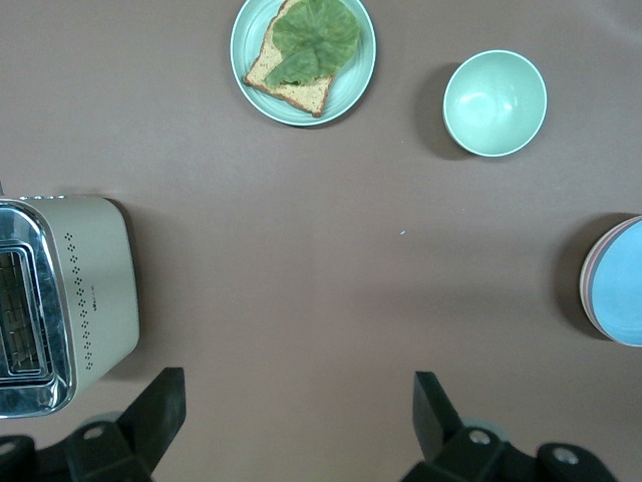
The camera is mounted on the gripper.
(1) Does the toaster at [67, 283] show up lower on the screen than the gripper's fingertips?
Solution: No.
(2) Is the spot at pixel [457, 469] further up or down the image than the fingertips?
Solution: In the image, the spot at pixel [457, 469] appears further down.
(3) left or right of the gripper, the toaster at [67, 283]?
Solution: Left, I think.
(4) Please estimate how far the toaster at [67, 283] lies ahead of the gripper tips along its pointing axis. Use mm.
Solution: 276 mm ahead.
